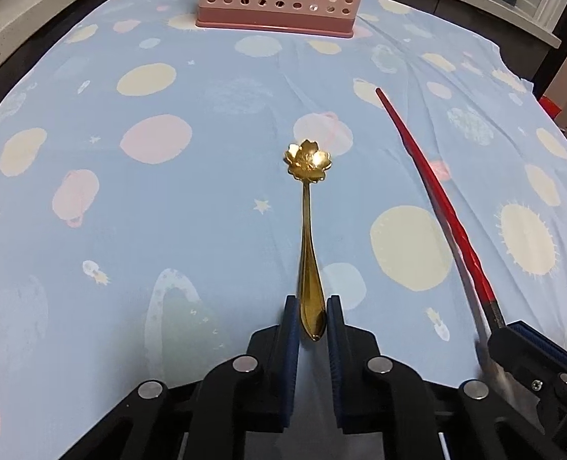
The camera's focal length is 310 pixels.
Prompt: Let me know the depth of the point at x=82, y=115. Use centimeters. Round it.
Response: About 20 centimeters

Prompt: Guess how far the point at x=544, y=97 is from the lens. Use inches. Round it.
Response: About 39 inches

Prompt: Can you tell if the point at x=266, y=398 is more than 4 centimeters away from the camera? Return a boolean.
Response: True

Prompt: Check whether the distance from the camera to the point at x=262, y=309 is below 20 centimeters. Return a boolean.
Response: True

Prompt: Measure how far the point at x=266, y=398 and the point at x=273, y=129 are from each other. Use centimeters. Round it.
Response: About 17 centimeters

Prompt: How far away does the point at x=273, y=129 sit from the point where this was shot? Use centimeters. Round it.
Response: About 20 centimeters

